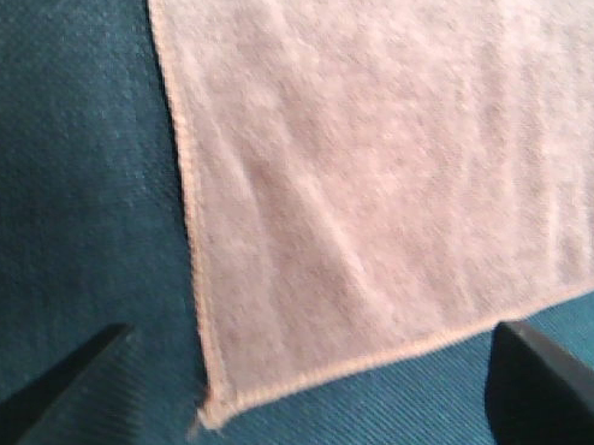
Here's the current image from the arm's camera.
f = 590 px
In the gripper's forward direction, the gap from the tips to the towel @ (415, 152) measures 10.4 cm.
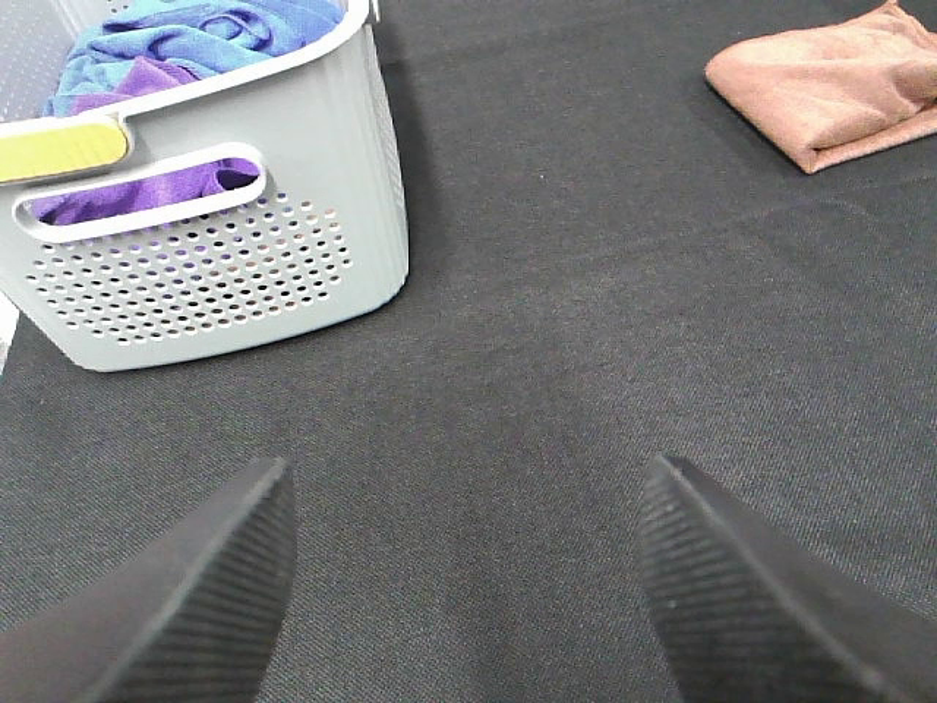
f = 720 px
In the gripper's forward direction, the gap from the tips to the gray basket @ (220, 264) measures 28.6 cm.
